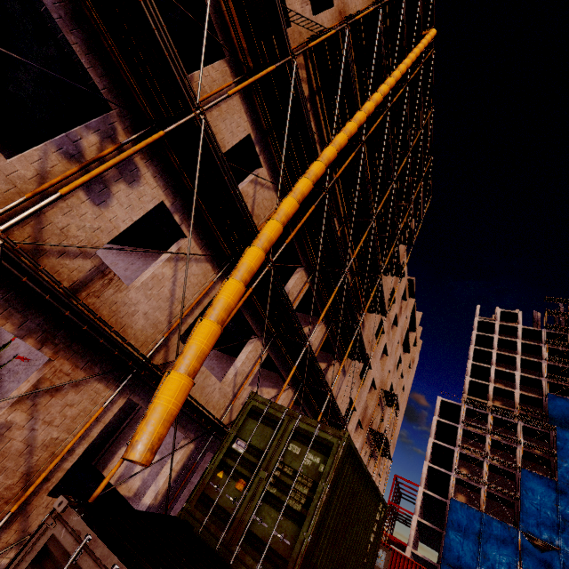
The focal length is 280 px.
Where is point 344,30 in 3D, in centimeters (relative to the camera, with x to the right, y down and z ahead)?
(208, -880, 986)

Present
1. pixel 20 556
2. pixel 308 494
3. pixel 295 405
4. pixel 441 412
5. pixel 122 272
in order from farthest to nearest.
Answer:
pixel 441 412 → pixel 295 405 → pixel 122 272 → pixel 308 494 → pixel 20 556

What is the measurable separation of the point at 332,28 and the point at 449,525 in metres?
57.1

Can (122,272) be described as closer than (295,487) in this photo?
No

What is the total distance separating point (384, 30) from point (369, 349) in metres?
21.1

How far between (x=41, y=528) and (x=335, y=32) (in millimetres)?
13259

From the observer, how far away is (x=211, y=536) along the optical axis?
4930 millimetres

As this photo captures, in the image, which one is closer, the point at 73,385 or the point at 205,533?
the point at 205,533

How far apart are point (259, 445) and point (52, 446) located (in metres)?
4.21

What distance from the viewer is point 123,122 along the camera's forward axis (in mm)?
6066

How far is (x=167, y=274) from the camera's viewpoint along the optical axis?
7.42m

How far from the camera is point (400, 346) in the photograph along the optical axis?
114 ft

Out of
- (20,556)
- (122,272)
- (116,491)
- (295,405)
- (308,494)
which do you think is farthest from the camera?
(295,405)

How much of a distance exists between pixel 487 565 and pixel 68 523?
182 feet

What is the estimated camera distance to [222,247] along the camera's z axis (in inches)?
349

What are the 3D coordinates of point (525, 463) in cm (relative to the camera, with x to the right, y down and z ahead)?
(3966, 2944, 4675)

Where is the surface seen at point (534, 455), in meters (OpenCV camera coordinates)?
(39.39, 26.94, 44.78)

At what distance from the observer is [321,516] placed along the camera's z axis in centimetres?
468

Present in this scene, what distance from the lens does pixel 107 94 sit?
5.76 m

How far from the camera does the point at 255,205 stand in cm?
985

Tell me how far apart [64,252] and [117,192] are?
165 cm

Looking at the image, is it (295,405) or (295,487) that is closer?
(295,487)

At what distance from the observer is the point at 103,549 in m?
2.85
